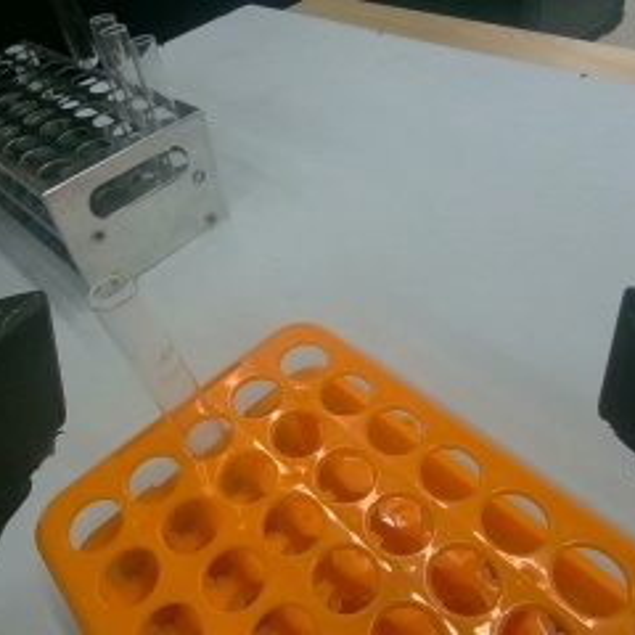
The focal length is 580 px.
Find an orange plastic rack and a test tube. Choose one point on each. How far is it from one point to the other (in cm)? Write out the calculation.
Orange plastic rack: at (308, 509), depth ≈ 17.5 cm
Test tube: at (141, 337), depth ≈ 15.8 cm
Gap across the image ≈ 7.0 cm
Depth gap = 17.5 − 15.8 = 1.7 cm
Total distance = √(gap across the image² + depth gap²) = √(7.0² + 1.7²) = 7.2 cm
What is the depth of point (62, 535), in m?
0.179
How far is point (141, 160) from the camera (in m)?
0.309
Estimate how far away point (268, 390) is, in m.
0.223
